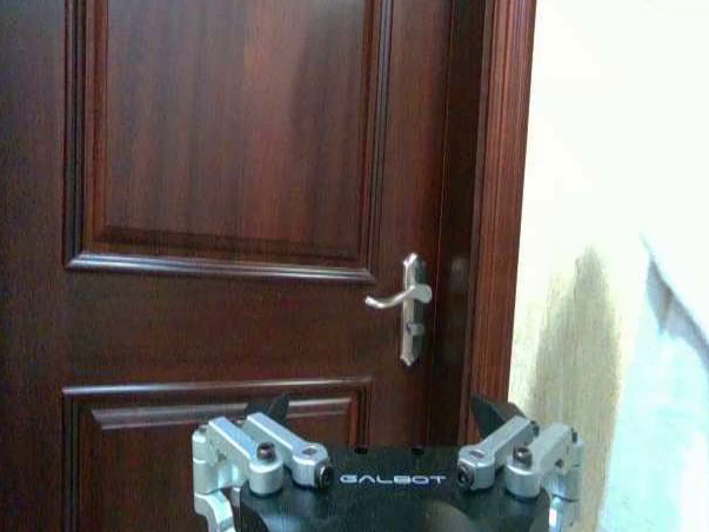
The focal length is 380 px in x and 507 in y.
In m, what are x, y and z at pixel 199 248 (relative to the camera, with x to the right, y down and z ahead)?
(-0.233, -0.019, 0.581)

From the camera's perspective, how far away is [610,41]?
67.3 centimetres

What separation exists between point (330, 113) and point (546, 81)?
0.363m

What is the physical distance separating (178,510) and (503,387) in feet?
1.763

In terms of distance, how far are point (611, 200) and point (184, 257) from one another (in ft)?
2.446

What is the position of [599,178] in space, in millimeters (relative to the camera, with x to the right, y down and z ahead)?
(445, -119, 683)

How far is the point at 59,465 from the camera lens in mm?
542

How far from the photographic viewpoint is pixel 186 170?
56.9cm

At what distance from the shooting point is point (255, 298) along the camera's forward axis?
0.609m

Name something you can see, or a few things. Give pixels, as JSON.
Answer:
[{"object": "towel", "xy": [674, 413]}]

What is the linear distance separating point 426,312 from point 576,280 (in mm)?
276

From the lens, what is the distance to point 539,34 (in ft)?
2.061

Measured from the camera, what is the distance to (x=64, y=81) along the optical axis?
1.697 feet

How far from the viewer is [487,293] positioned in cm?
60.0

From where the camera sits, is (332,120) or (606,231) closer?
(332,120)

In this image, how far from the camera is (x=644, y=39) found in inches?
27.41

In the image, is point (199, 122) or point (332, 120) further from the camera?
point (332, 120)
